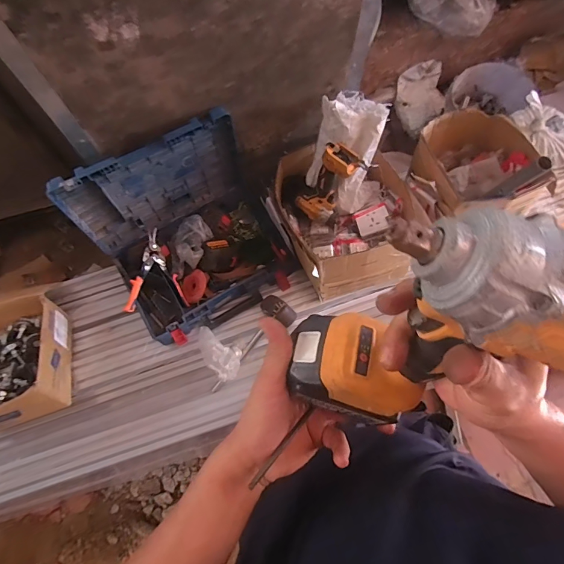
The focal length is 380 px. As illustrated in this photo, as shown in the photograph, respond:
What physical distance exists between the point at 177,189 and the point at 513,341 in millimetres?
1020

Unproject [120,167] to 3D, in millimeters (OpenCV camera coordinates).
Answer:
(-387, -276, 913)

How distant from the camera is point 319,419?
14.89 inches

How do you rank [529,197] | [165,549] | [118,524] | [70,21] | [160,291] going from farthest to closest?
1. [118,524]
2. [160,291]
3. [529,197]
4. [70,21]
5. [165,549]

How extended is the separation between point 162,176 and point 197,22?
38.4 cm

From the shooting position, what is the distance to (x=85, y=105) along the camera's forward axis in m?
0.801

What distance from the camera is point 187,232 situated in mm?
1058

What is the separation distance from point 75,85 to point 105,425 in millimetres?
901

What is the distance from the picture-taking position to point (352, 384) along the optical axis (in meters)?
0.300

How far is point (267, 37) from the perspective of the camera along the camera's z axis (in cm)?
80.7

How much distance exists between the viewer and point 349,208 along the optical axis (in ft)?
3.428

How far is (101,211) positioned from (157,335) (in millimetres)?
361

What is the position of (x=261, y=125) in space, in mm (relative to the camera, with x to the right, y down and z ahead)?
(-55, -430, 1041)

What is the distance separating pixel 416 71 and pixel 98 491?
209.6cm

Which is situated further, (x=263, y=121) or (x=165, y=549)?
(x=263, y=121)

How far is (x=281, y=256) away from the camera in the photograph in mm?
1120

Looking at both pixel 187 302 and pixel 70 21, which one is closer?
pixel 70 21

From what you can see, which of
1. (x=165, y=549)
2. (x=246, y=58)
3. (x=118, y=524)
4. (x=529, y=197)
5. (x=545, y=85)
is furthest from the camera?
(x=545, y=85)

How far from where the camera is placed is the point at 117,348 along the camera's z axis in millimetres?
1141

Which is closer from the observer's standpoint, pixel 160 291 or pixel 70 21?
pixel 70 21

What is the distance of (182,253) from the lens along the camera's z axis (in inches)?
41.50

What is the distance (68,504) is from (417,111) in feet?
6.724

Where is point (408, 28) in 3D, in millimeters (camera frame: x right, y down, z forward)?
(516, -1035, 1553)
